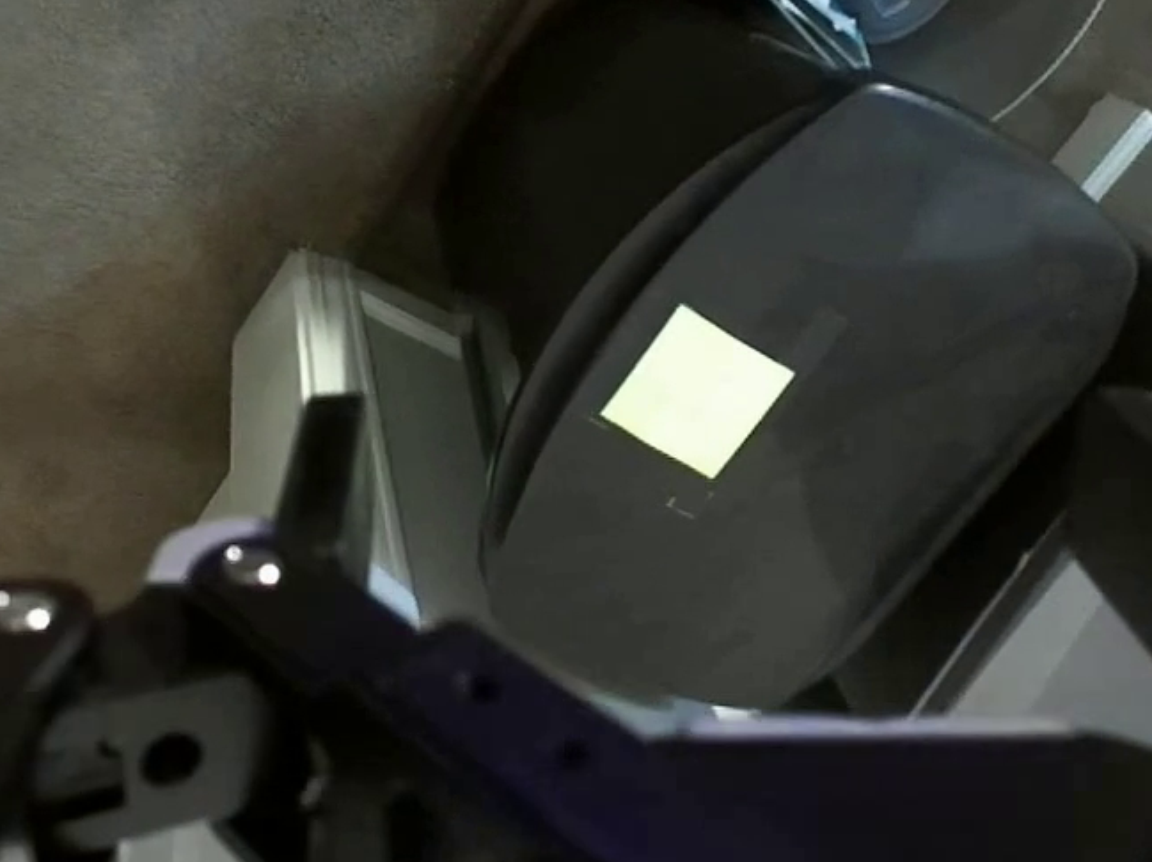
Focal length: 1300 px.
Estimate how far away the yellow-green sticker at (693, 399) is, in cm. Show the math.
Real span ≈ 7.5 cm
Edge pixels: (657, 450), (736, 339)
Apparent span = √((736 - 657)² + (450 - 339)²) = 136 px
Depth = focal length × real span / apparent span = 1300 × 7.5 / 136 = 71.7 cm
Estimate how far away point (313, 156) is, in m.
1.209
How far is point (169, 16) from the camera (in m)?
1.134
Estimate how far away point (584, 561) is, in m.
0.742
